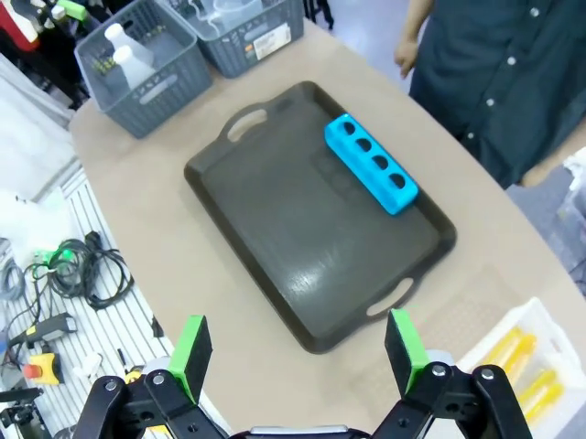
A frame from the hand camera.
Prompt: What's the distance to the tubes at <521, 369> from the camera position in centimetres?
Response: 38.5cm

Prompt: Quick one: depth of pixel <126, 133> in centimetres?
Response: 63.8cm

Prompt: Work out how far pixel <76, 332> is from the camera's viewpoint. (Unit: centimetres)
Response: 67.1cm

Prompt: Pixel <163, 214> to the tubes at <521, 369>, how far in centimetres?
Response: 65.3cm

